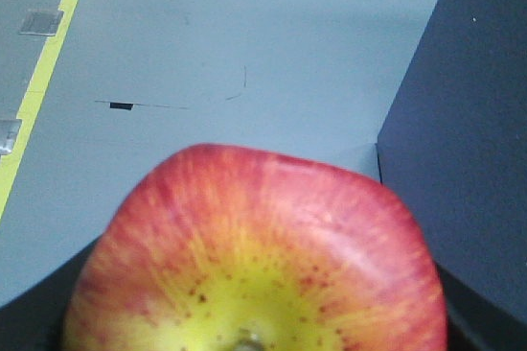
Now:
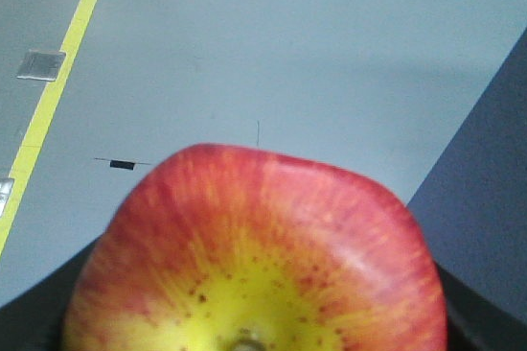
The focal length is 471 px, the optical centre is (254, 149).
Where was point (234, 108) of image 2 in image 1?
[222, 56]
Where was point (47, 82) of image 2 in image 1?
[47, 37]
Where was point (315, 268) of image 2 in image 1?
moved
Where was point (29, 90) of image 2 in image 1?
[31, 44]
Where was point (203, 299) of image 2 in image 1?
moved
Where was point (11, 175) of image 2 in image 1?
[18, 116]
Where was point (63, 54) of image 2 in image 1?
[61, 12]
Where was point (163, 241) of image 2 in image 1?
moved
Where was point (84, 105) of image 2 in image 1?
[83, 56]
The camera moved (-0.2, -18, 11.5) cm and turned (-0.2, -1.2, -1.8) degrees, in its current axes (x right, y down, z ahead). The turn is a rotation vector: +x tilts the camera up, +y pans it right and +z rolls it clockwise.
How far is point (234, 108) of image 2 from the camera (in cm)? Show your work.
Match in image 1: (222, 56)
Lens distortion: small
Without the rotation = (222, 56) rotated by (0.2, 1.2, 1.8) degrees = (235, 54)
Parallax in y = 54 − 108 = -54 px
Pixels from centre = 54 − 149 = -95 px
Depth = (focal length × move down − pixels from centre × move ahead) ÷ parallax = (471 × (-18) − (-95) × 11.5) ÷ (-54) = (-8478 − (-1092.5)) ÷ (-54) = -7385.5 ÷ (-54) = 136.8 cm
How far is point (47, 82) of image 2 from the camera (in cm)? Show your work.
Match in image 1: (47, 37)
Lens distortion: small
Without the rotation = (47, 37) rotated by (0.2, 1.2, 1.8) degrees = (62, 30)
Parallax in y = 30 − 82 = -52 px
Pixels from centre = 30 − 149 = -119 px
Depth = (focal length × move down − pixels from centre × move ahead) ÷ parallax = (471 × (-18) − (-119) × 11.5) ÷ (-52) = (-8478 − (-1368.5)) ÷ (-52) = -7109.5 ÷ (-52) = 136.7 cm
